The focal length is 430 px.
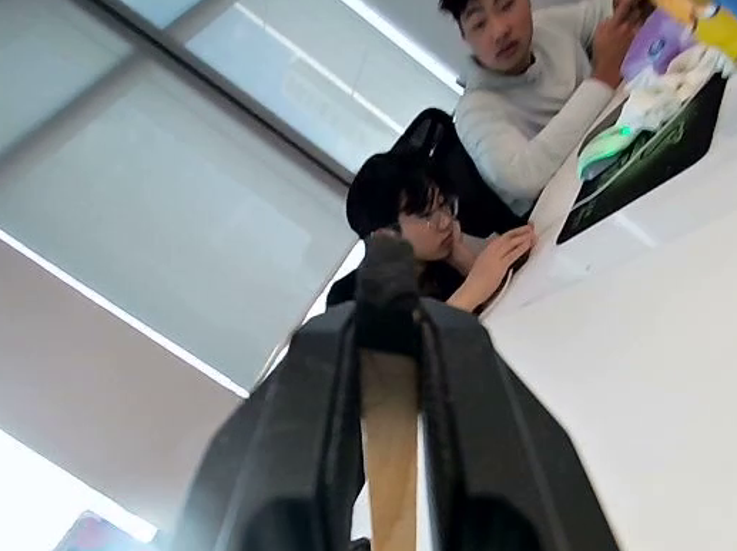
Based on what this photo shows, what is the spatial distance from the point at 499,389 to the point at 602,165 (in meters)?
0.758

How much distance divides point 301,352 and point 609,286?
1.595 ft

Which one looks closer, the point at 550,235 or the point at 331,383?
the point at 331,383

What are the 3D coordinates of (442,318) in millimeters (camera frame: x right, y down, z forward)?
(15, 9, 85)

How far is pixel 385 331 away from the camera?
0.085 metres

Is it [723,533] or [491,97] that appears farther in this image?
[491,97]

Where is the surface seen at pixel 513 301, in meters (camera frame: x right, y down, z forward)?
(0.236, 0.042, 0.694)

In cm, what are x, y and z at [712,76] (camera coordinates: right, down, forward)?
(45.3, -26.3, 57.4)

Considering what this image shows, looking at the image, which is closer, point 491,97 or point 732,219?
point 732,219

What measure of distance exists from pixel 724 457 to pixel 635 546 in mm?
76

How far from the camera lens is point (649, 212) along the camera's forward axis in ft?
1.673

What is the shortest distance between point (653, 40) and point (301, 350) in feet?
2.662

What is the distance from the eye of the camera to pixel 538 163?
0.955 m

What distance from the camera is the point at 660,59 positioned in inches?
25.23

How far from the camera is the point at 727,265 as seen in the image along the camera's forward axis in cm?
34.3

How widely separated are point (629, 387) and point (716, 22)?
1.189ft

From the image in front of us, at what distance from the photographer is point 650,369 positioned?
34.4 cm

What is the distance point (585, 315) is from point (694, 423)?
0.701 ft

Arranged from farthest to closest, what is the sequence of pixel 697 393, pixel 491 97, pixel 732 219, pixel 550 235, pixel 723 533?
pixel 491 97 → pixel 550 235 → pixel 732 219 → pixel 697 393 → pixel 723 533

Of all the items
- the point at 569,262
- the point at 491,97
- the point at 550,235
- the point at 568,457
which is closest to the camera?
the point at 568,457

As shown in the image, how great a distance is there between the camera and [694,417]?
0.280 m

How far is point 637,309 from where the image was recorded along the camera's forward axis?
408mm

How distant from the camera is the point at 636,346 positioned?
375mm
